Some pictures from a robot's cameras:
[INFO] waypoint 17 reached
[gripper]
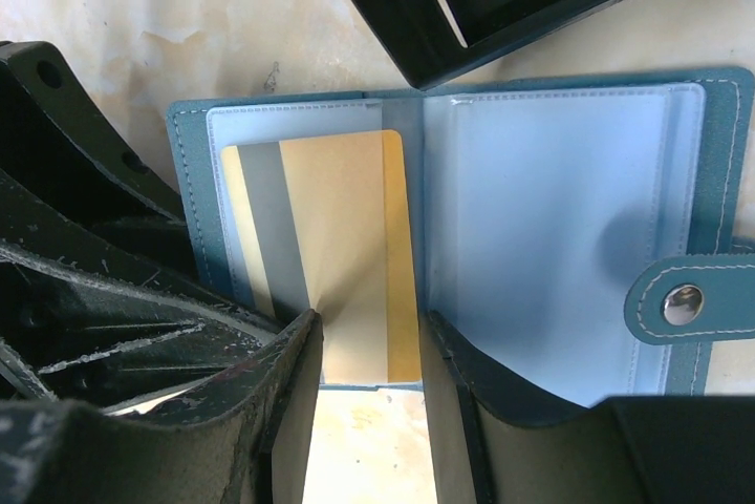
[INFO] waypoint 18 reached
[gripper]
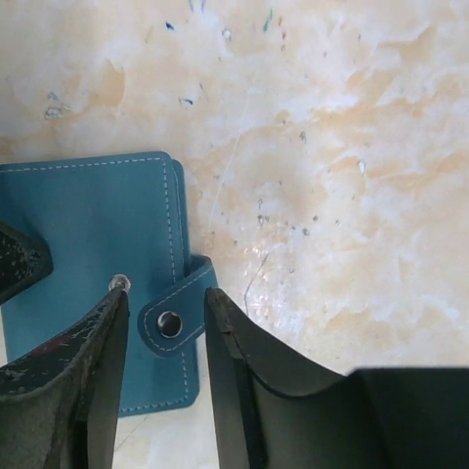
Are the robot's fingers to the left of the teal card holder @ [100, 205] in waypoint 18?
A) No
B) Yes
A)
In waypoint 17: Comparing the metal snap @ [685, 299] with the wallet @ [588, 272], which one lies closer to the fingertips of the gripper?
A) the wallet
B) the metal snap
A)
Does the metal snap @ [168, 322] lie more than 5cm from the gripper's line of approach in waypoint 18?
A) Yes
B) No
B)
